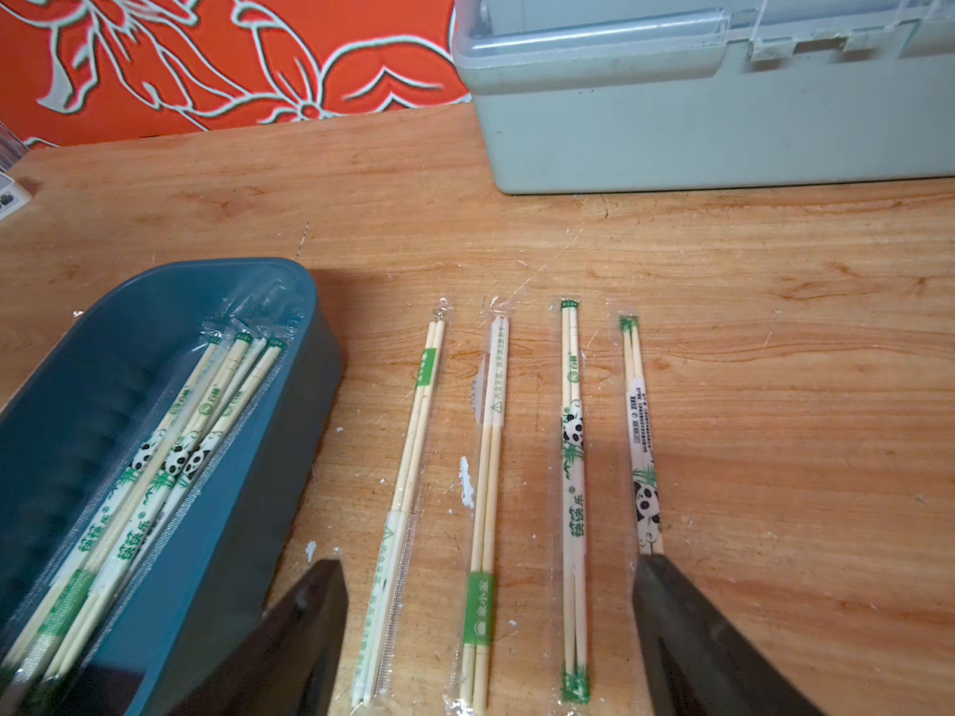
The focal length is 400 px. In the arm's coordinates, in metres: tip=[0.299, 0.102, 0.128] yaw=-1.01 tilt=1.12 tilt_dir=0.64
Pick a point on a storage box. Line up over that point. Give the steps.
Storage box: at (627, 95)
Spot straight below the gripper: (528, 625)
Offset right in the picture ≈ 0.085 m
Offset up in the picture ≈ 0.267 m
Picture right, in the arm's axes = (cos(yaw), sin(yaw)) = (cos(-1.01), sin(-1.01)) = (0.532, -0.847)
Picture up, in the arm's axes = (-sin(yaw), cos(yaw)) = (0.847, 0.532)
Move = offset right × picture right + offset up × picture up = 0.085 × (0.532, -0.847) + 0.267 × (0.847, 0.532) = (0.271, 0.070) m
New position = tip + move = (0.299, 0.102) + (0.271, 0.070) = (0.570, 0.172) m
Distance to move = √(0.271² + 0.070²) = 0.280 m
Lined up to begin with (within 0.02 m)? 0.280 ≥ 0.02, so no
